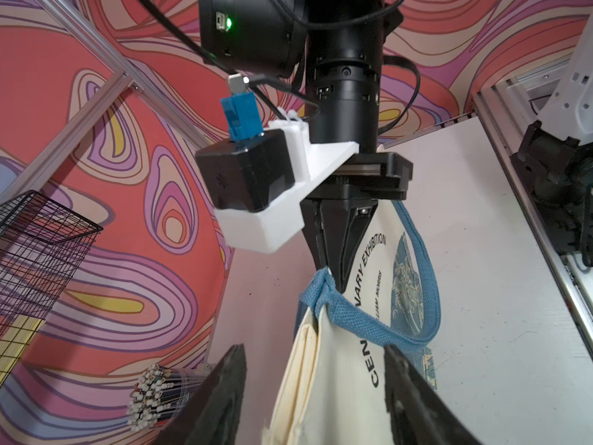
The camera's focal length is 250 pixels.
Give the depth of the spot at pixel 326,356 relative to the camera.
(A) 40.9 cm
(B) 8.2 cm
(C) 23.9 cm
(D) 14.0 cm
D
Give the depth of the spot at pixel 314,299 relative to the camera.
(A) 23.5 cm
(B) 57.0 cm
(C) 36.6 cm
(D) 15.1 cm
D
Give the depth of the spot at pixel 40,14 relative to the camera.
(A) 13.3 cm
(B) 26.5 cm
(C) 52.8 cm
C
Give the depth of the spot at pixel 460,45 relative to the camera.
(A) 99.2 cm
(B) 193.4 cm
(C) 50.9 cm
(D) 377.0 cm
C
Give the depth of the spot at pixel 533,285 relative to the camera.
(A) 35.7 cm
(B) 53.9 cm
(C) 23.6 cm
A
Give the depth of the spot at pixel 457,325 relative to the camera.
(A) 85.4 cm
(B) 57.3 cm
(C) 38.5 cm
C
